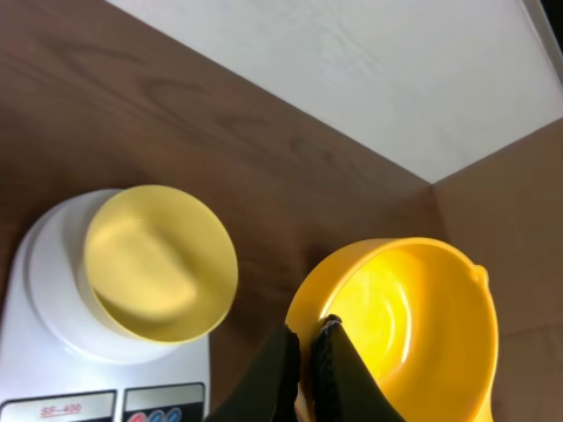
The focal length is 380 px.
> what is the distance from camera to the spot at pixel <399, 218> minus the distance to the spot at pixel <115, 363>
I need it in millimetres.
It's 500 millimeters farther away.
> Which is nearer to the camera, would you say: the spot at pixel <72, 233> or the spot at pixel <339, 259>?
That would be the spot at pixel <339, 259>.
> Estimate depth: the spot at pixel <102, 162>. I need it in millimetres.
Roughly 372 millimeters.
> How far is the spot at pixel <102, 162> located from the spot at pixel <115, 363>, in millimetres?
Close to 186 millimeters.
